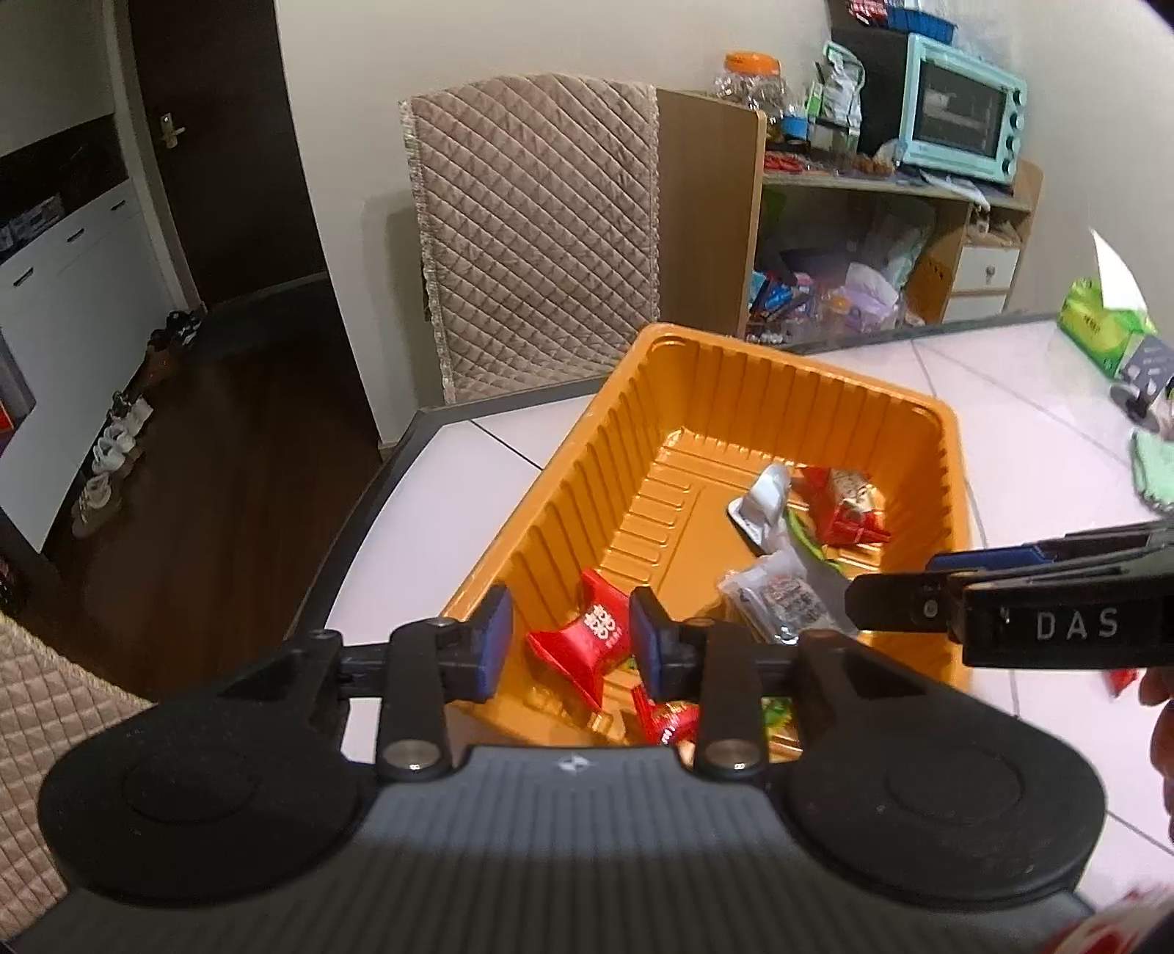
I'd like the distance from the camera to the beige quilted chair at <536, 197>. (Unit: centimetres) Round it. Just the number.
85

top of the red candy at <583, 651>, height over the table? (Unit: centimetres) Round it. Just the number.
4

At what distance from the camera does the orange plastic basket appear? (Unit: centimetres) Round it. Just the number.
33

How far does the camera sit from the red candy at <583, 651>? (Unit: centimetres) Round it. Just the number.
23

